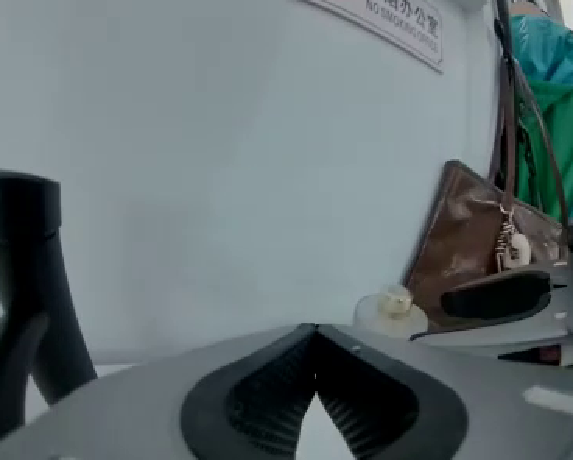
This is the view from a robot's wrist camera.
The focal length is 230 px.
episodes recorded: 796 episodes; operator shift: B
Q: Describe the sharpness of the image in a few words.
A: Somewhat soft and blurry
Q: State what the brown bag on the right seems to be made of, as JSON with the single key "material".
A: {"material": "leather or faux leather"}
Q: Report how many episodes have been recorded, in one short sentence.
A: 796 episodes have been recorded.
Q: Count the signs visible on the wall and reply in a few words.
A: One sign
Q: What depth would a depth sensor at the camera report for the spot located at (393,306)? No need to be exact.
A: 18 centimeters
